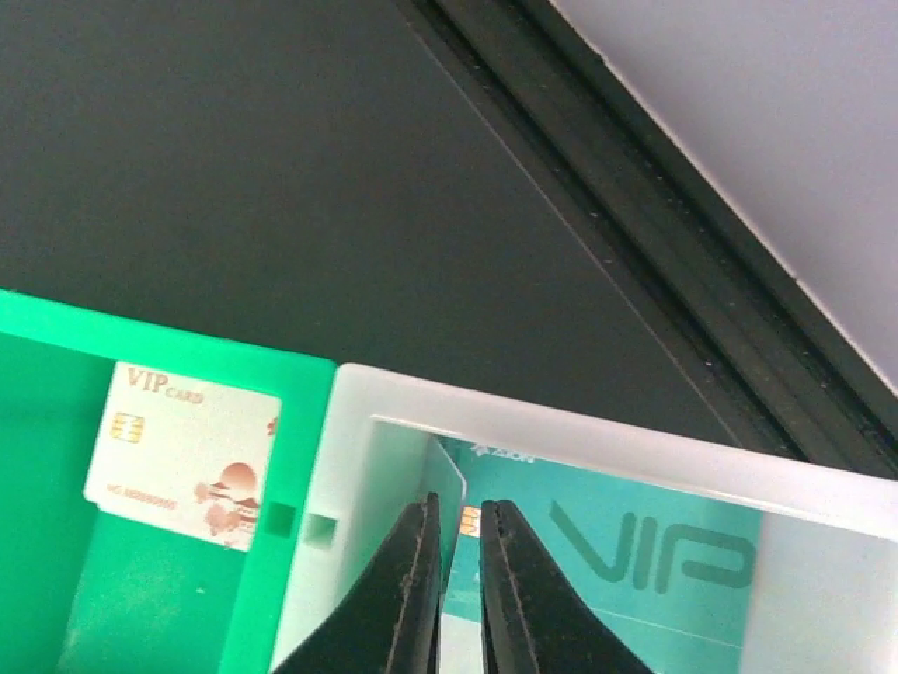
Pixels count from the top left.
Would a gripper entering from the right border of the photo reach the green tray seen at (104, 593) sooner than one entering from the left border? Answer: no
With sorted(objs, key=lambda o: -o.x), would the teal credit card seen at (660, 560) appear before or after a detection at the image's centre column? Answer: before
